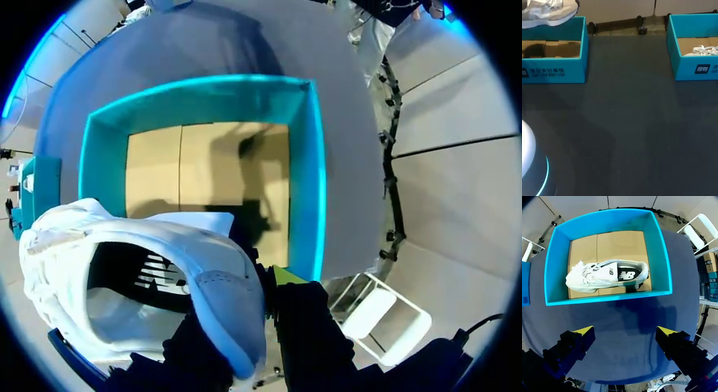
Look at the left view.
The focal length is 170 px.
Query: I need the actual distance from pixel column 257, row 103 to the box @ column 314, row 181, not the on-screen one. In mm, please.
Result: 150 mm
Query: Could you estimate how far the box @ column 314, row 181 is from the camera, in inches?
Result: 7.9 in
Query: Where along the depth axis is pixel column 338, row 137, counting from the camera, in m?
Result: 0.325 m
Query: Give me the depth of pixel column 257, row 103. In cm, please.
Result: 24.0 cm
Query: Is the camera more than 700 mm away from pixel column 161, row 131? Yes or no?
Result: No
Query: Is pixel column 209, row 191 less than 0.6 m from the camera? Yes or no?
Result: Yes
